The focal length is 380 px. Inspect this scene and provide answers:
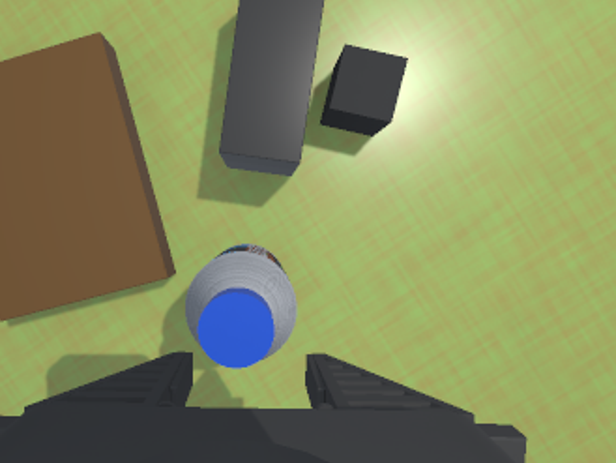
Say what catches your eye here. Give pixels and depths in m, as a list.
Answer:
- cube (364, 90): 0.238 m
- bottle (238, 312): 0.144 m
- block (274, 55): 0.210 m
- box (53, 177): 0.223 m

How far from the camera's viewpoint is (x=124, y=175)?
0.23m

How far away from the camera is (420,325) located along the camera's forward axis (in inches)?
11.23

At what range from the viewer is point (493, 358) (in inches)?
11.53

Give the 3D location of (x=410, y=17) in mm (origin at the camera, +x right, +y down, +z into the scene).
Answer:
(65, -143, 280)

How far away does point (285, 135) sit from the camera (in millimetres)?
211

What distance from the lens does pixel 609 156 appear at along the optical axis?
30.0 centimetres

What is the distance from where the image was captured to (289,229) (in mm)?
271

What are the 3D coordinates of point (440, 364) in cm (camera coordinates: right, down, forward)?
(9.1, 9.6, 28.8)

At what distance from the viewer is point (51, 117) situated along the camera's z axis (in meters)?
0.22

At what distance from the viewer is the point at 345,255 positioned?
0.909ft
